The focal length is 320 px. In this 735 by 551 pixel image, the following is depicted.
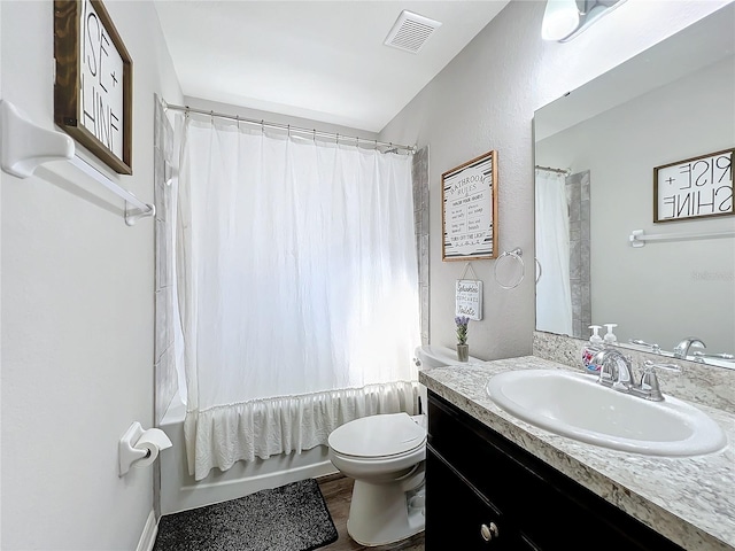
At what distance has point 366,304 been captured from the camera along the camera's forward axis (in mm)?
2057

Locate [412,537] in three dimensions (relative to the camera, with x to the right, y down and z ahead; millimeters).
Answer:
(214, 1241, 1534)

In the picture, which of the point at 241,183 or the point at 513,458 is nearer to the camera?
the point at 513,458

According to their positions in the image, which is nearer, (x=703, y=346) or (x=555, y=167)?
(x=703, y=346)

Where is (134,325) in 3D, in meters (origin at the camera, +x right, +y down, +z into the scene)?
(-0.89, 0.19, 1.24)

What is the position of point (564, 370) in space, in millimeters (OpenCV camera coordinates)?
(694, 334, 1144)

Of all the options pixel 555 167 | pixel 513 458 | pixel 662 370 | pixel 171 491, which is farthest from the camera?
pixel 171 491

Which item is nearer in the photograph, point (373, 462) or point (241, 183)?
point (373, 462)

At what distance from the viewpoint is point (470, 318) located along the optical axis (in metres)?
1.74

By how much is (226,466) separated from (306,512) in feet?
1.58

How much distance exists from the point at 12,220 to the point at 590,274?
1.56m

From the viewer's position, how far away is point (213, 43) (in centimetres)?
174

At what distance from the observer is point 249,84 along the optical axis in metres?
2.12

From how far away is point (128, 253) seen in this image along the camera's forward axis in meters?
1.18

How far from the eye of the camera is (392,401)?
2.10 metres

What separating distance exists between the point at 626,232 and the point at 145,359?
189 centimetres

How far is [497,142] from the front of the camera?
61.7 inches

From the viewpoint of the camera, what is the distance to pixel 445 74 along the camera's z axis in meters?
1.94

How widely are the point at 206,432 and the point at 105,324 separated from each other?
0.98 meters

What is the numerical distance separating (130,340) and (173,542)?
1042mm

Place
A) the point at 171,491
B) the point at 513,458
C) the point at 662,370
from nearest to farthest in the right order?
1. the point at 513,458
2. the point at 662,370
3. the point at 171,491

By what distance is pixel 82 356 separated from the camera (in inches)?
32.3

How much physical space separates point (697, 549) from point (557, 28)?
1487 millimetres
